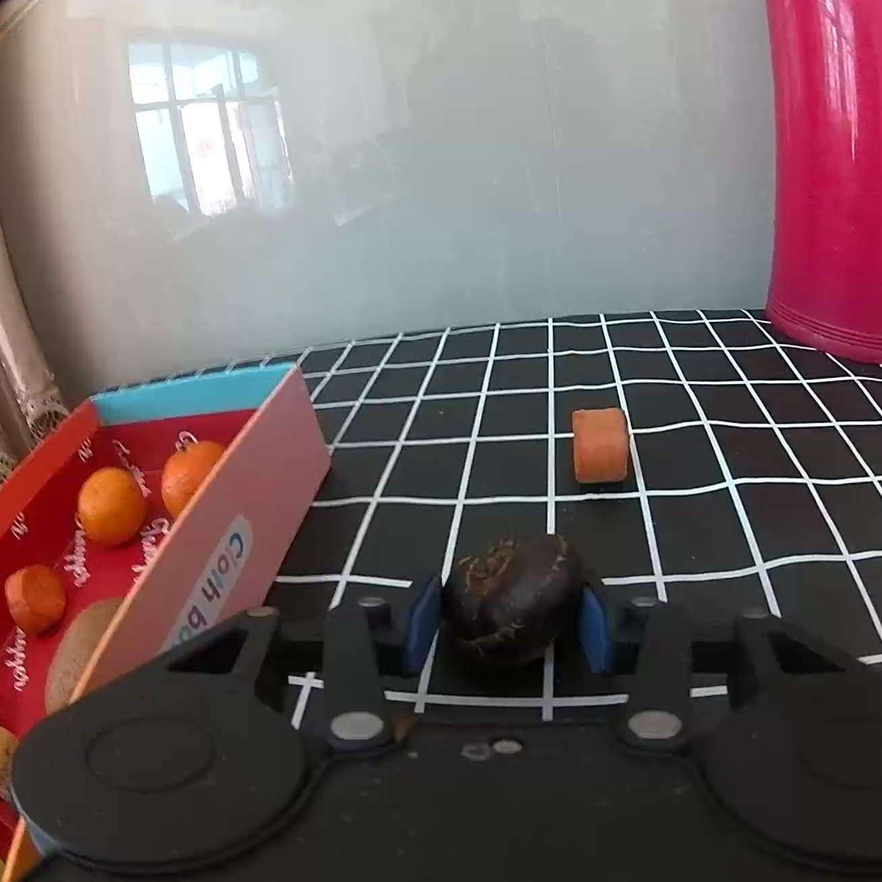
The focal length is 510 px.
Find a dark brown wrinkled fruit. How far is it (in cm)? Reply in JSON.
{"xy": [510, 598], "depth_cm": 12.1}
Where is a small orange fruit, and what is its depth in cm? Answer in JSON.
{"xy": [110, 497], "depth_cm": 19.3}
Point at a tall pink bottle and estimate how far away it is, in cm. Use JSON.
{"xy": [860, 157], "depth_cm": 21.7}
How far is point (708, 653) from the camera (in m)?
0.084
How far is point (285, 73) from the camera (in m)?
0.291
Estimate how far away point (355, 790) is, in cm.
4.5
